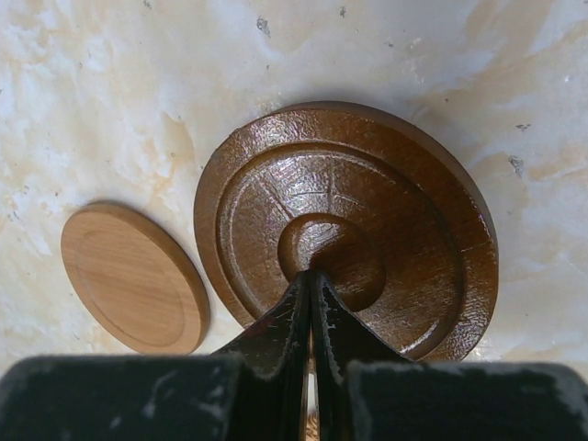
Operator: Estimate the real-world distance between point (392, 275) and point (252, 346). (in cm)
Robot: 6.4 cm
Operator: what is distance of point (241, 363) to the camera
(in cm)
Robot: 3.4 cm
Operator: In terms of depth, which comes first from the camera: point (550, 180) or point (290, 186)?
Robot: point (550, 180)
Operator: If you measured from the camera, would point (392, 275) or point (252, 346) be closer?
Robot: point (252, 346)
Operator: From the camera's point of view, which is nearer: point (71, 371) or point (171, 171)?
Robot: point (71, 371)
